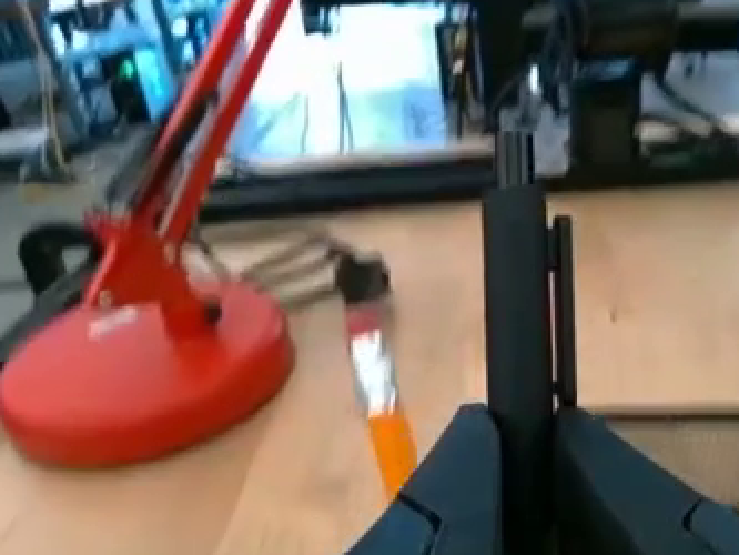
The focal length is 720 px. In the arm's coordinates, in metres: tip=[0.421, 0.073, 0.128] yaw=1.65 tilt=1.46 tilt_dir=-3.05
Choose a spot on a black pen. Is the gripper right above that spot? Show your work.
Black pen: pixel (513, 278)
Where the gripper would land: (524, 432)
Offset right in the picture ≈ 0.000 m
Offset up in the picture ≈ 0.002 m
Picture right, in the arm's axes = (cos(yaw), sin(yaw)) = (cos(1.65), sin(1.65)) = (-0.079, 0.997)
Picture up, in the arm's axes = (-sin(yaw), cos(yaw)) = (-0.997, -0.079)
Move = offset right × picture right + offset up × picture up = 0.000 × (-0.079, 0.997) + 0.002 × (-0.997, -0.079) = (-0.002, 0.000) m
Target = tip + move = (0.421, 0.073) + (-0.002, 0.000) = (0.419, 0.073) m
Length of the move = √((-0.002)² + 0.000²) = 0.002 m
Lined up (within 0.02 m)? 0.002 < 0.02, so yes
